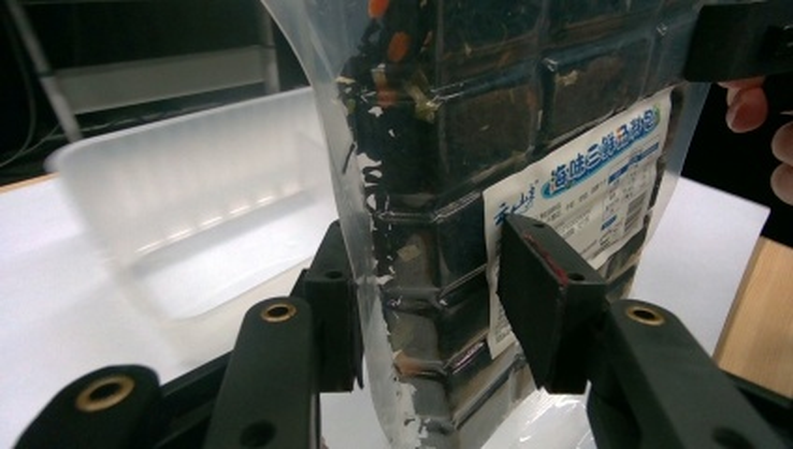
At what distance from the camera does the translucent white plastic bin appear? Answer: 32 cm
